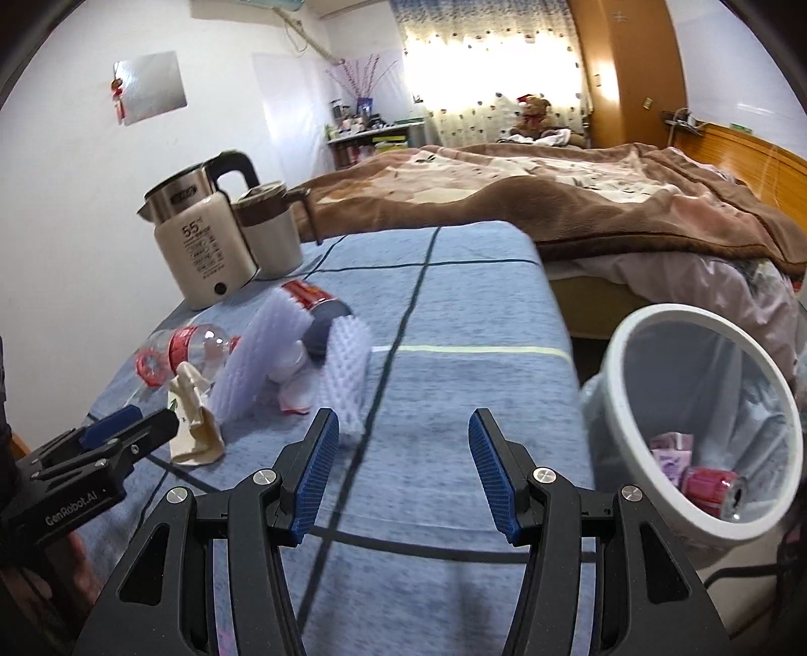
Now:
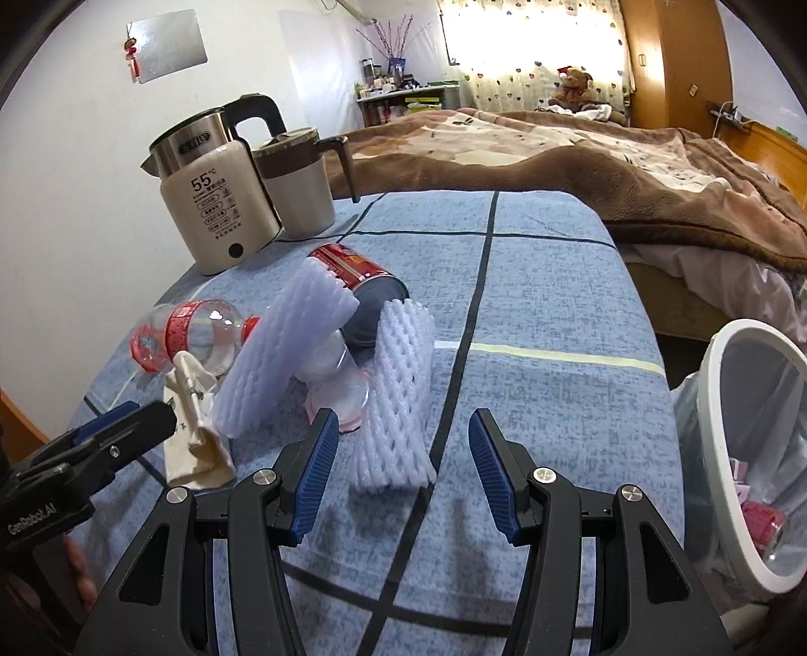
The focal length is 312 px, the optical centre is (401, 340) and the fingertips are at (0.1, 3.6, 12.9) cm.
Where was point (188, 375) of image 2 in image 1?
[190, 376]
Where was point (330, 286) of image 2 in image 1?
[291, 307]
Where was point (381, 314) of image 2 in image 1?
[330, 327]
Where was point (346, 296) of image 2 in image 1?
[304, 314]
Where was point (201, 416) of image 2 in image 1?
[200, 401]
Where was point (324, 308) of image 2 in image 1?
[288, 323]
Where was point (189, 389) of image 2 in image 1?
[191, 385]
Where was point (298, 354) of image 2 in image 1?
[271, 358]
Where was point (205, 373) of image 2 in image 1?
[202, 379]
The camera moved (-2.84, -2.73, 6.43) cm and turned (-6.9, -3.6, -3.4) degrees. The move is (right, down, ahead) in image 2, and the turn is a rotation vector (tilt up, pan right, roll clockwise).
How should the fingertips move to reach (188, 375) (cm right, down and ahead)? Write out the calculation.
Match in image 1: (190, 376)
Lens distortion: large, but it has little effect on this depth
With the camera's turn undone = (190, 376) rotated by (6.9, 3.6, 3.4) degrees = (218, 326)
Disparity in y = 326 − 375 = -49 px
Pixels from centre = 326 − 340 = -14 px
Depth = (focal length × move down − pixels from centre × move ahead) / disparity = (312 × (-2.73) − (-14) × 6.43) / (-49) = (-851.76 − (-90.02)) / (-49) = -761.74 / (-49) = 15.5 cm
Right of the camera ≈ -12.8 cm
Down from the camera ≈ 2.1 cm
From the fingertips = (right, down, depth) − fingertips = (-12.8, 2.1, 15.5) − (0.1, 3.6, 12.9) = (-12.9, -1.5, 2.6) cm
Between the fingers? no
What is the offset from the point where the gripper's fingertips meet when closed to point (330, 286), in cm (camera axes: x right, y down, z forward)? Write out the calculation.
Match in image 1: (291, 307)
Lens distortion: small
With the camera's turn undone = (291, 307) rotated by (6.9, 3.6, 3.4) degrees = (314, 263)
Disparity in y = 263 − 286 = -23 px
Pixels from centre = 263 − 340 = -77 px
Depth = (focal length × move down − pixels from centre × move ahead) / disparity = (312 × (-2.73) − (-77) × 6.43) / (-23) = (-851.76 − (-495.11)) / (-23) = -356.65 / (-23) = 15.5 cm
Right of the camera = (x − centre x) × depth / focal length = (330 − 401) × 15.5 / 312 = -3.5 cm
Down from the camera = (y − centre y) × depth / focal length = (286 − 340) × 15.5 / 312 = -2.7 cm
From the fingertips = (right, down, depth) − fingertips = (-3.5, -2.7, 15.5) − (0.1, 3.6, 12.9) = (-3.6, -6.3, 2.6) cm
Between the fingers? no
